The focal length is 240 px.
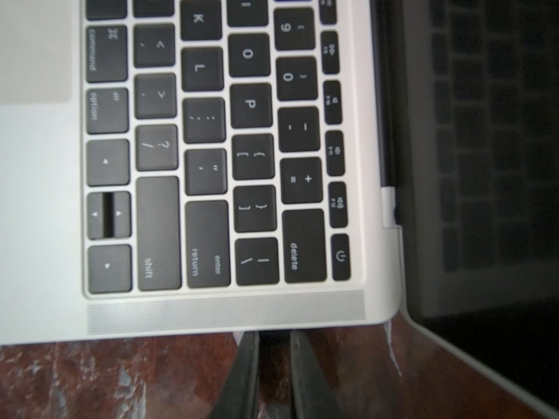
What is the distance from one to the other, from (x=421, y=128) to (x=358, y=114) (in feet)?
0.082

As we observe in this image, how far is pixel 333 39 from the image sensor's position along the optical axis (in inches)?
3.69

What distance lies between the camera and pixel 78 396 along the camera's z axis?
9.4 cm

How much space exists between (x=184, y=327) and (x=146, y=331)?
14 mm

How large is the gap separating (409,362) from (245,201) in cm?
9.4

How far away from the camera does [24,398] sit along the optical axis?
0.305 feet

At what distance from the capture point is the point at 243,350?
0.076 meters

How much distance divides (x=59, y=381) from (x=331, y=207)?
0.128 m

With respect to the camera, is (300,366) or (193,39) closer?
(300,366)

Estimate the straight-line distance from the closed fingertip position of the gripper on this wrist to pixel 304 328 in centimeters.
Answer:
1.3

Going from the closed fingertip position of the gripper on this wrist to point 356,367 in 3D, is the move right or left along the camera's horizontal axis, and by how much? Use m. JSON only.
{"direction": "right", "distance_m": 0.034}

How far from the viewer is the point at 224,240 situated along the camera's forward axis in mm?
90

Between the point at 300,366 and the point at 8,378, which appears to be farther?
the point at 8,378

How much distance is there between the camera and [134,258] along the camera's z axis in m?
0.089

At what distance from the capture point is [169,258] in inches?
3.50

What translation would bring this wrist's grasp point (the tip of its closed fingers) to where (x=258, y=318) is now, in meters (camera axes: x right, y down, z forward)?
(-0.006, -0.011, -0.006)

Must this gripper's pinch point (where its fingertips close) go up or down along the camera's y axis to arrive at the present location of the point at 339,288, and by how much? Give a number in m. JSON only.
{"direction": "up", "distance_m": 0.021}

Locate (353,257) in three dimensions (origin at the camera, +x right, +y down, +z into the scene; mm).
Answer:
(28, 17, 92)

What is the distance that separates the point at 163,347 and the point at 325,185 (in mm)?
90

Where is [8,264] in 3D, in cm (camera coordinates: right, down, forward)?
(-10.2, 1.9, 8.6)

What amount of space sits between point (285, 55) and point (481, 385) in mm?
153

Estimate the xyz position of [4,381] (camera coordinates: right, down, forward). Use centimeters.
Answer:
(-11.1, 6.5, 9.3)

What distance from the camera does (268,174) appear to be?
91 mm

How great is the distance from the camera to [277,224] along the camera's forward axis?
0.300ft
